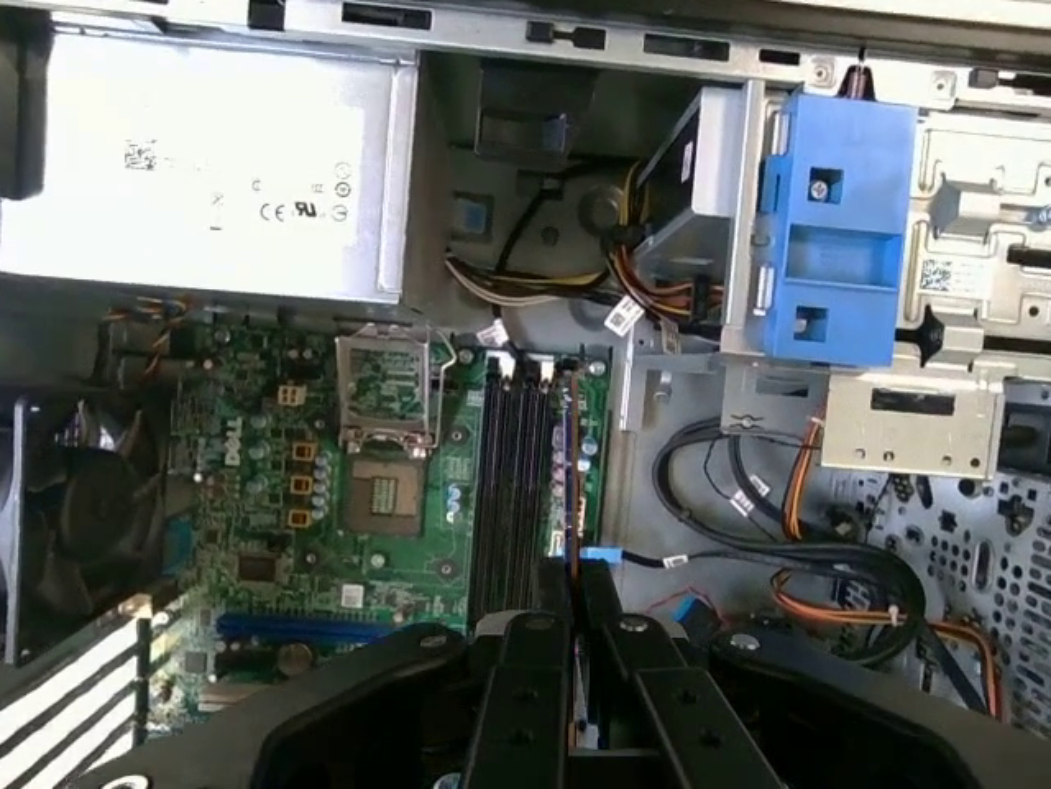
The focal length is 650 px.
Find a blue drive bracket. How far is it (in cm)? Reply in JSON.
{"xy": [833, 201], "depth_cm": 20.4}
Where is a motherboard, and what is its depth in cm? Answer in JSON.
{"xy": [337, 452], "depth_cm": 35.5}
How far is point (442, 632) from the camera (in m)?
0.11
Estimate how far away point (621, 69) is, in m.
0.20
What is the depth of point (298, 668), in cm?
35.8
